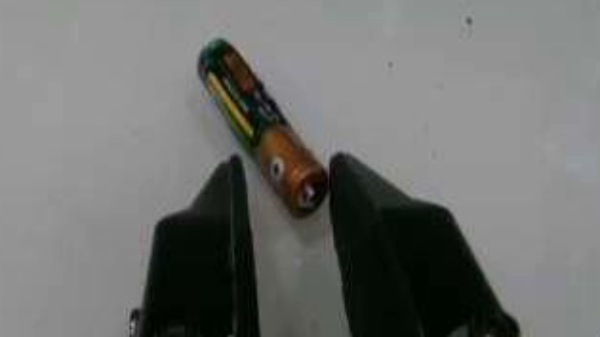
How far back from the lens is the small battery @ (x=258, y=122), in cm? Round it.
Its depth is about 13 centimeters.
